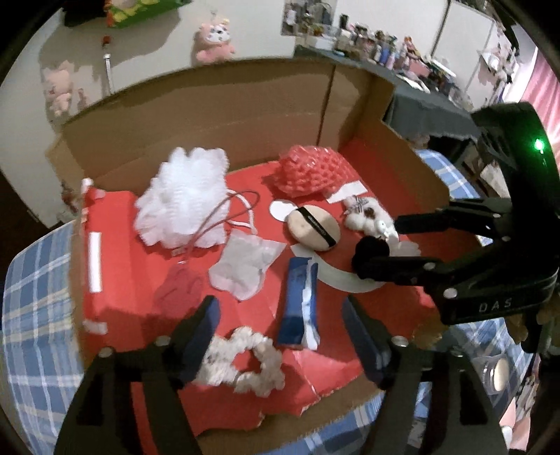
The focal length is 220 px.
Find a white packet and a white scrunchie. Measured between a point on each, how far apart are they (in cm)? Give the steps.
White packet: at (245, 261), depth ≈ 18.1 cm
White scrunchie: at (245, 361), depth ≈ 15.2 cm
Offset in the image plane ≈ 7.9 cm
Depth offset = 18.1 − 15.2 = 2.9 cm
Straight-line distance = √(offset in the image plane² + depth offset²) = √(7.9² + 2.9²) = 8.4 cm
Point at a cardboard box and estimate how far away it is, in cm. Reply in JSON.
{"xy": [210, 115], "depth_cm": 17.4}
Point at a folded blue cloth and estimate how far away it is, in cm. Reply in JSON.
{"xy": [296, 304], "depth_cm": 16.3}
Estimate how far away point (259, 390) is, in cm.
12.7
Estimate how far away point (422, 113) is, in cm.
59.0
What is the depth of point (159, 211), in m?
0.15
